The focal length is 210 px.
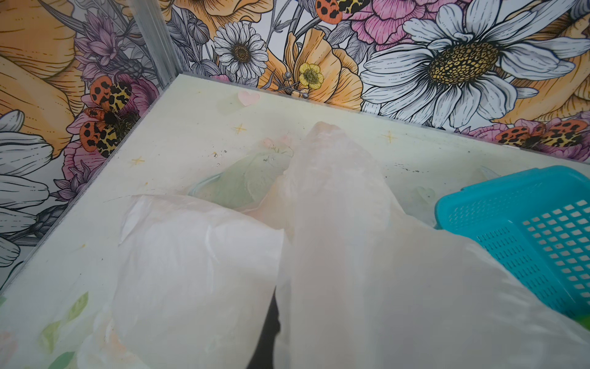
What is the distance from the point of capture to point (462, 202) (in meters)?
0.27

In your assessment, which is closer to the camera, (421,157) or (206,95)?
(421,157)

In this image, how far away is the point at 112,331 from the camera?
26.2 centimetres

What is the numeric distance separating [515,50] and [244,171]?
1.694 ft

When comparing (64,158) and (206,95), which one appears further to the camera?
(206,95)

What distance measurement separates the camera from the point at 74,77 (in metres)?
0.34

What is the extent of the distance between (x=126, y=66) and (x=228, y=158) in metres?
0.28

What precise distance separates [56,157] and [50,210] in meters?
0.09

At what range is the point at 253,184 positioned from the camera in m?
0.38

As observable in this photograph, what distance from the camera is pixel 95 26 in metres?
0.36

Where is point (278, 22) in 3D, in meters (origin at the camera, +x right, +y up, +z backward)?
(-0.018, 0.288, -0.413)

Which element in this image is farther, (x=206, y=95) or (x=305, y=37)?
(x=206, y=95)

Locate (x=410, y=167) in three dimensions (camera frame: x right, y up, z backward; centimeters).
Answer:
(25.1, 1.9, -42.4)

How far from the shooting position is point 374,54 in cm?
41.5

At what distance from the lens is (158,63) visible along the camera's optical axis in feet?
1.66

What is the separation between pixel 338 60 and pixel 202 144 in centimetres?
32.8

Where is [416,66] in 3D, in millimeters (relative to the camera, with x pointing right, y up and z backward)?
(258, 207, -414)

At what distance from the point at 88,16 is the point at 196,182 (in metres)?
0.31

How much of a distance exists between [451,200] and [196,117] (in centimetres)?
47.1

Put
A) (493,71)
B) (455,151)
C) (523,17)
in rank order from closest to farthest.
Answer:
(523,17)
(493,71)
(455,151)

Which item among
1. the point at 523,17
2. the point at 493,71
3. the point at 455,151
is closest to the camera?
the point at 523,17

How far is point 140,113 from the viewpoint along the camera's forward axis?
0.49 meters

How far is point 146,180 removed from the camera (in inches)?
14.51
